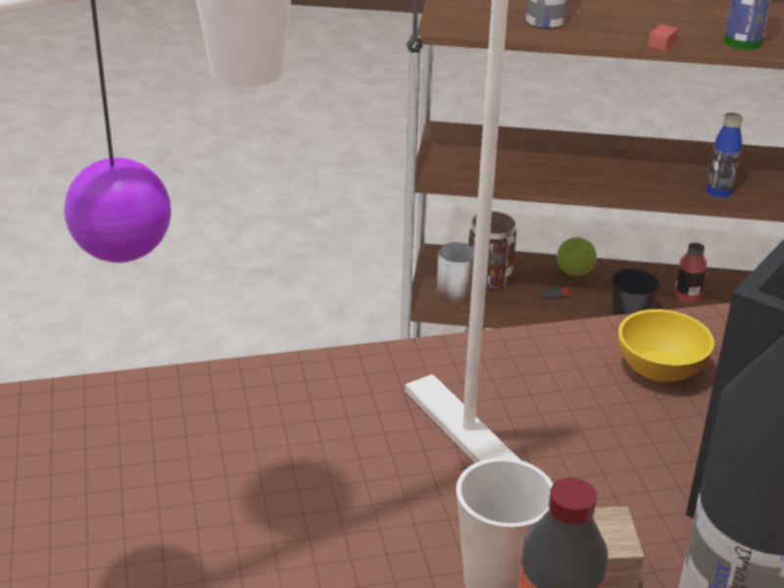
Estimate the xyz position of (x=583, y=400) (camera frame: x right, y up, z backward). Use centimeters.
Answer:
(17.5, -9.7, -113.5)

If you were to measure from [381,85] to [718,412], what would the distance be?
309.8 cm

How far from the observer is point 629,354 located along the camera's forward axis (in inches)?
44.86

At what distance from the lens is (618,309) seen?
224.4 cm

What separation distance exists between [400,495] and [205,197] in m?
2.25

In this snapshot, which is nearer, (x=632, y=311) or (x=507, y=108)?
(x=632, y=311)

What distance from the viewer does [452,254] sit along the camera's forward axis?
231.6 cm

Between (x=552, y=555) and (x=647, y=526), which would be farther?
(x=647, y=526)

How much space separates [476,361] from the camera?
3.395 ft

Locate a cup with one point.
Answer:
(503,503)

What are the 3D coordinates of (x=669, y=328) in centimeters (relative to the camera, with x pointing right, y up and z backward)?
(26.8, -3.4, -119.4)

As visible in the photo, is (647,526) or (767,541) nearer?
(767,541)

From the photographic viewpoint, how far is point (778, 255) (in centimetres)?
93.3

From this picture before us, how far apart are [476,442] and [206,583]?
264mm

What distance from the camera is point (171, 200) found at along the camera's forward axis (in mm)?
3167

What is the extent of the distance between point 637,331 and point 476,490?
1.092 feet

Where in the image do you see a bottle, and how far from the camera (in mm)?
(565,541), 797 mm

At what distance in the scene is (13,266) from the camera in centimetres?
289.7

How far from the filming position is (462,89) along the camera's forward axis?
12.344ft
